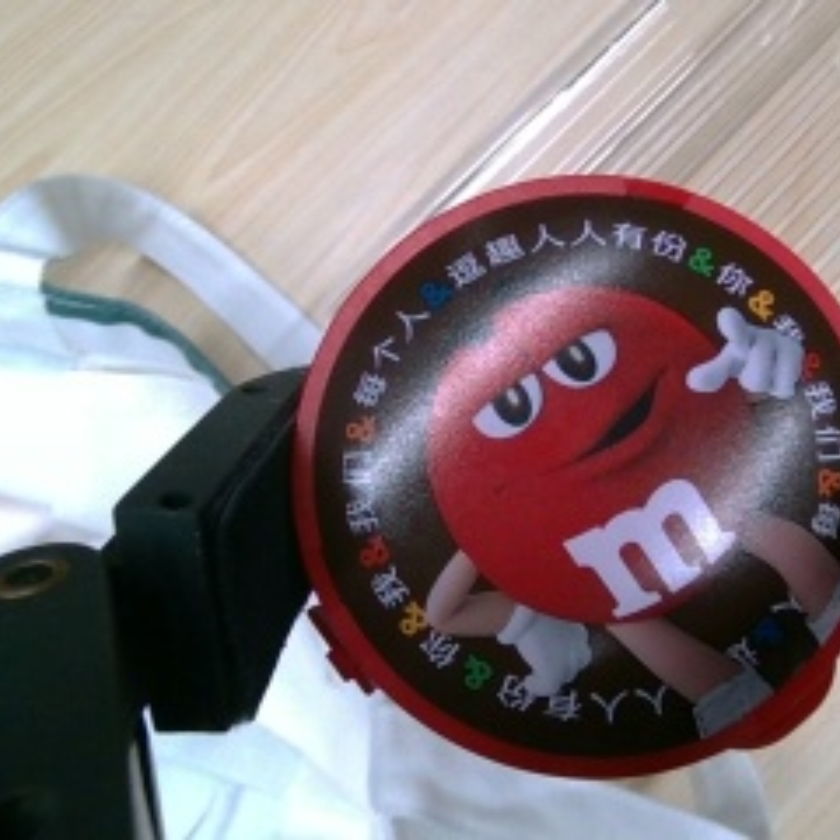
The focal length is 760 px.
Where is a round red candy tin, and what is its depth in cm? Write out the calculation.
Position in the image: (593, 463)
Endpoints: (593, 176), (593, 775)
Apparent span = 775 − 176 = 599 px
Real span ≈ 6.6 cm
Distance = focal length × real span / apparent span = 760 × 6.6 / 599 = 8.4 cm
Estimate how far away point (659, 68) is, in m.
0.300
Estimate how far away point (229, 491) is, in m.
0.074
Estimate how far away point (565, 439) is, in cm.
8.4
